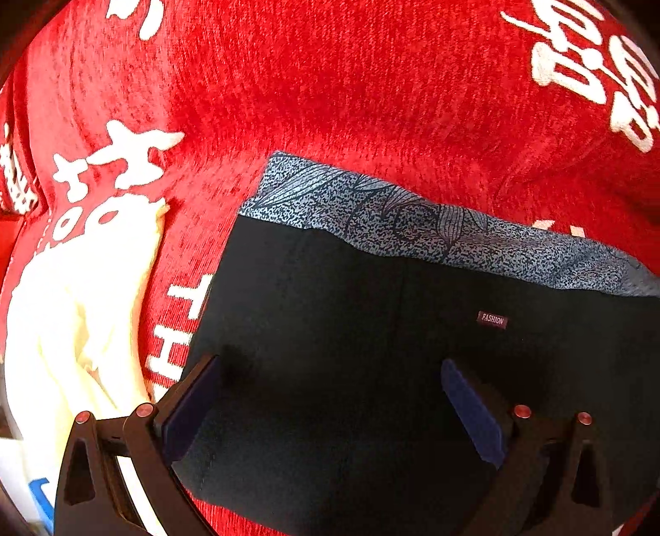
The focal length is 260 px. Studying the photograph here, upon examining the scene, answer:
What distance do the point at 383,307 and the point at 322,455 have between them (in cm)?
7.4

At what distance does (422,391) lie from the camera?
98 millimetres

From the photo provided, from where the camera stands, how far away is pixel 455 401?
0.269 ft

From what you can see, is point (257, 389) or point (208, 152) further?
point (208, 152)

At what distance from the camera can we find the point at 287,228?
140mm

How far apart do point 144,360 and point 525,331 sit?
22.4cm

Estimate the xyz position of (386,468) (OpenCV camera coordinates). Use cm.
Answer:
(2.5, 8.7, 8.6)

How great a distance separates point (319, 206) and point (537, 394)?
6.25 inches

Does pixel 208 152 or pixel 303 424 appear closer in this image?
pixel 303 424

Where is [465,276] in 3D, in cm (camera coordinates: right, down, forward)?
(6.9, 0.4, 12.0)

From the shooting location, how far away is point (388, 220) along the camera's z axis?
131mm

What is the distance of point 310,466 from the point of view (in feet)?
0.30

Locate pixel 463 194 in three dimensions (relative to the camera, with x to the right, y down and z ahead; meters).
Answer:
(0.091, -0.052, 0.156)

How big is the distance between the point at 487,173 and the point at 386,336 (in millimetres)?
148

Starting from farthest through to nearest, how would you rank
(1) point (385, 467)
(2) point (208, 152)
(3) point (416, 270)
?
1. (2) point (208, 152)
2. (3) point (416, 270)
3. (1) point (385, 467)

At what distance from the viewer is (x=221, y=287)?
0.426 ft

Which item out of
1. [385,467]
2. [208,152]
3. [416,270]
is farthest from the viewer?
[208,152]

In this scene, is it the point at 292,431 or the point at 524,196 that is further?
the point at 524,196

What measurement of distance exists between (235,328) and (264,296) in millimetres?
22

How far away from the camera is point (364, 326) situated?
0.368ft

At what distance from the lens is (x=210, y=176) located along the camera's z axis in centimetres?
18.0

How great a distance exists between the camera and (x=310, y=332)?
0.375 feet

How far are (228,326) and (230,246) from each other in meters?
0.05
